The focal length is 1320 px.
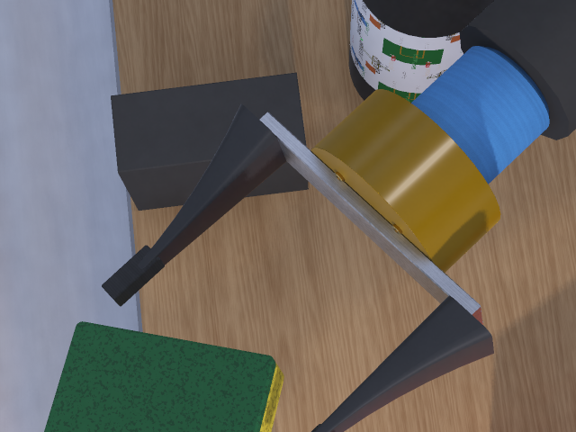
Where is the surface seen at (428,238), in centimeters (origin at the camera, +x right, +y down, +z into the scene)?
(5.6, 0.9, 52.2)

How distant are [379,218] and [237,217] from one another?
0.371m

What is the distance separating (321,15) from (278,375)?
454mm

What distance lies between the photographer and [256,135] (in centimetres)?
56.1

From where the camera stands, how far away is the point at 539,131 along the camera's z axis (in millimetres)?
555

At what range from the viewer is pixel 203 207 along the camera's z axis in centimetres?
55.8

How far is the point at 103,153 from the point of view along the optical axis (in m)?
1.450

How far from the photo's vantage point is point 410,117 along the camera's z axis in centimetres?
52.6

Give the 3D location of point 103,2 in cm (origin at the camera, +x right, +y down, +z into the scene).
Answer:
(-22.7, -26.3, 163.1)

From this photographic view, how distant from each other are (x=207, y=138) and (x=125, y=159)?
5.2 cm

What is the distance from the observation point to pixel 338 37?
0.933 m

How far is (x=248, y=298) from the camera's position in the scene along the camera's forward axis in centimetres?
88.9

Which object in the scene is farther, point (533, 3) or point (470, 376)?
point (470, 376)

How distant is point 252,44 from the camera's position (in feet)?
3.063

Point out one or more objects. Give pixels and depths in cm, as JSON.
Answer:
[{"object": "box", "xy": [192, 133], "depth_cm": 81.8}]

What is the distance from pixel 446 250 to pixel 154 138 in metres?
0.328

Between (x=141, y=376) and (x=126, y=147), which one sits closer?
(x=141, y=376)
